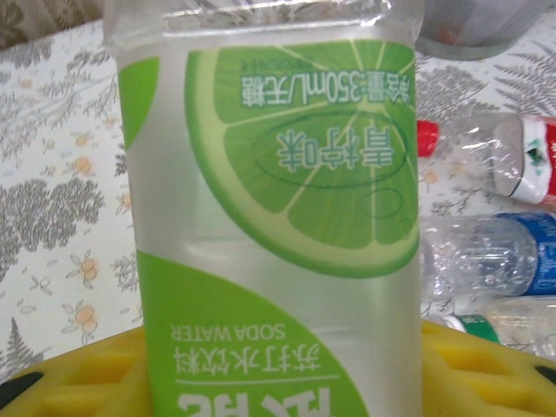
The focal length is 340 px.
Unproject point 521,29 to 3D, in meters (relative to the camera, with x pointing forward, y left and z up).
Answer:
(0.370, -0.265, 0.197)

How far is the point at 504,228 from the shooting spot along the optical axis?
0.228 metres

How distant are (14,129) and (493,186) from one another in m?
0.437

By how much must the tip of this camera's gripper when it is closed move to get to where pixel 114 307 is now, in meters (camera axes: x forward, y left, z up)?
(0.154, 0.125, -0.039)

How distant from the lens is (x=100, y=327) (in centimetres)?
24.2

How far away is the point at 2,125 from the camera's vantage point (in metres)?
0.310

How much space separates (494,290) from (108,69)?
0.399 metres

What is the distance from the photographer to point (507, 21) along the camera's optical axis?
0.342 meters

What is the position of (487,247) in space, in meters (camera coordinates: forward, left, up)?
(0.220, -0.136, -0.025)

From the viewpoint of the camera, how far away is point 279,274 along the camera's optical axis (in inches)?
2.08

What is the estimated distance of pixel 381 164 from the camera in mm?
55

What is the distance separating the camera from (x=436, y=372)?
0.204ft

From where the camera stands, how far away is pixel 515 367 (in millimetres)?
63

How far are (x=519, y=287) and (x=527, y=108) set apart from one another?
0.229 meters

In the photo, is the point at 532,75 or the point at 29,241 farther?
the point at 532,75

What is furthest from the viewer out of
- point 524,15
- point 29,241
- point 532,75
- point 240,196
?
point 532,75

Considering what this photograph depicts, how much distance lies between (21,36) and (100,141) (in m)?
0.176

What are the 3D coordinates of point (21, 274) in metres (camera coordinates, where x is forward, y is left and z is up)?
(0.255, 0.197, -0.049)

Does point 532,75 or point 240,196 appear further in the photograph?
point 532,75

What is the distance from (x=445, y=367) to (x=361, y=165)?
0.042 meters

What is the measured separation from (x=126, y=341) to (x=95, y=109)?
0.312 metres

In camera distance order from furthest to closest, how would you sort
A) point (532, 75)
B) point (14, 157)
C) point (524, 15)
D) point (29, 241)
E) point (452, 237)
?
point (532, 75), point (524, 15), point (14, 157), point (29, 241), point (452, 237)

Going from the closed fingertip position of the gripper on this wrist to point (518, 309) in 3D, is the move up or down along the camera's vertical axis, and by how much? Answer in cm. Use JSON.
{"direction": "down", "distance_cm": 4.4}

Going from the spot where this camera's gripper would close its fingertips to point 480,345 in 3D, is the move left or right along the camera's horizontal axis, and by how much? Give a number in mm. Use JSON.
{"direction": "right", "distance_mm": 40}

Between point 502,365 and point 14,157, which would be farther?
point 14,157

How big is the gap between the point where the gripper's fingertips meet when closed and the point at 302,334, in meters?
0.043

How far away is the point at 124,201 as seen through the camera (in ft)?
0.934
